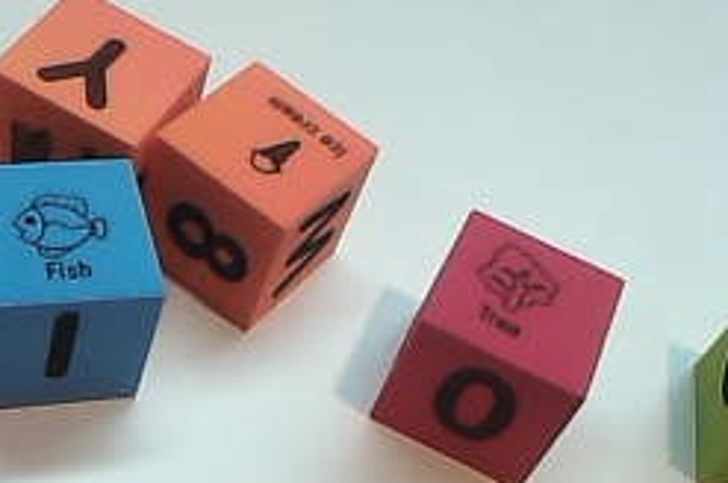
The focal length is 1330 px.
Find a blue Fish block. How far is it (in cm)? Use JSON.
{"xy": [57, 290], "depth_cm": 35.1}
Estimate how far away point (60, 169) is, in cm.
37.7
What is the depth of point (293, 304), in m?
0.432
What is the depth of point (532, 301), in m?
0.385
